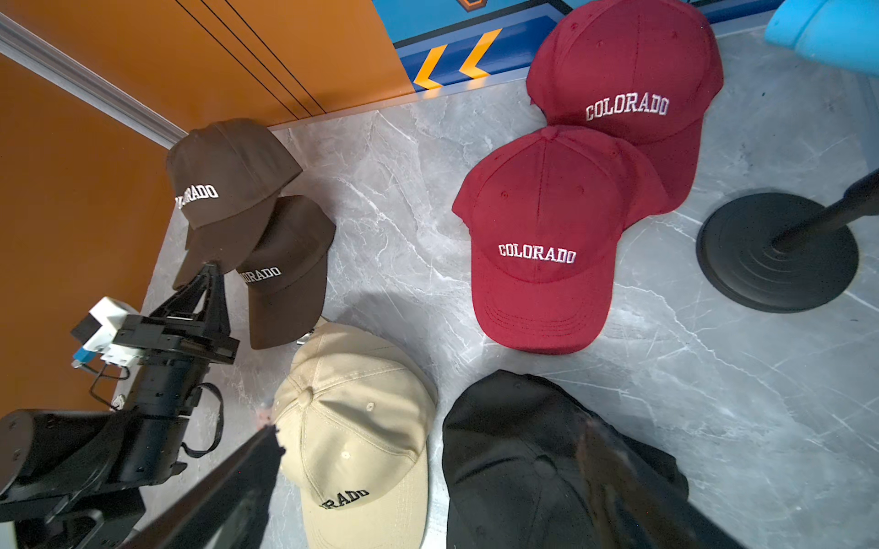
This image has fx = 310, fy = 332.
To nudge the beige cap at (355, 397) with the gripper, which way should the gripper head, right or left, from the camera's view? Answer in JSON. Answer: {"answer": "left"}
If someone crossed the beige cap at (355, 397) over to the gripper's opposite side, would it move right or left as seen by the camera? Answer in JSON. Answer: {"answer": "right"}
